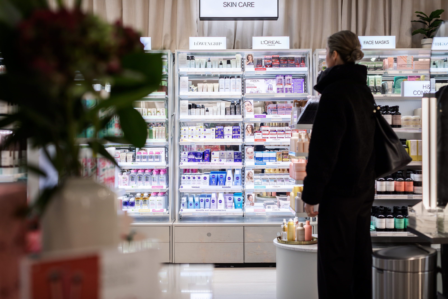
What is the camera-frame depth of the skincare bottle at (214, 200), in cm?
437.1
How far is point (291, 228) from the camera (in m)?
2.965
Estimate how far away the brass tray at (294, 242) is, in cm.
288.3
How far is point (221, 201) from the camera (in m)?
4.371
